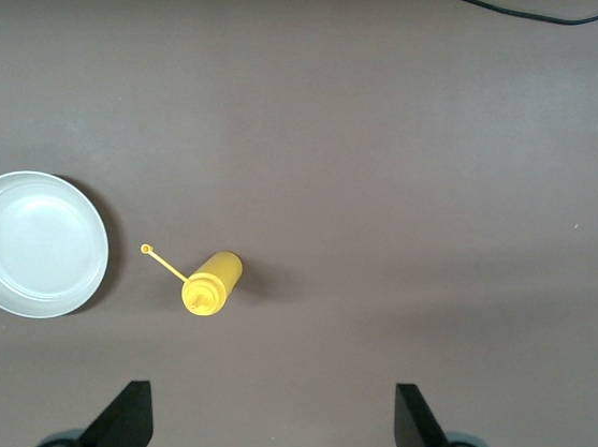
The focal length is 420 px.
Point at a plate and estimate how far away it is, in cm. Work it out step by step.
Position in the image: (33, 242)
Edge pixels: (33, 172), (33, 317)
Size in the image = 317 - 172 = 145 px
Real size ≈ 20.0 cm
Distance = focal length * real size / size in the image = 420 * 20.0 / 145 = 57.9 cm
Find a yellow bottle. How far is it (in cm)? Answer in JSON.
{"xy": [207, 288], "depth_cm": 43.2}
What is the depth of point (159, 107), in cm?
55.1
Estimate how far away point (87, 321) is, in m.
0.593
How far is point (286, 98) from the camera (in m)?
0.550
